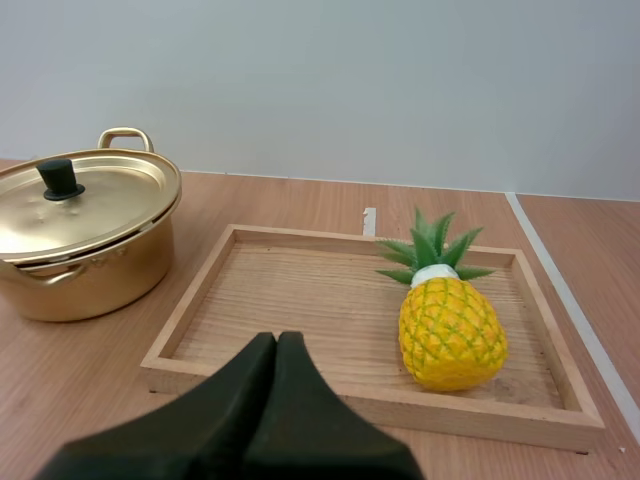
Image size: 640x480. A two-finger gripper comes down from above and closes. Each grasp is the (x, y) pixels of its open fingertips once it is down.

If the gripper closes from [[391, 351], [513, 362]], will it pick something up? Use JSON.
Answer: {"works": true}

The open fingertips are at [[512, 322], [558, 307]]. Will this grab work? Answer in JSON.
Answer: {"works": true}

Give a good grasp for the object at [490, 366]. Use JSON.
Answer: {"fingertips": [[386, 335], [511, 349]]}

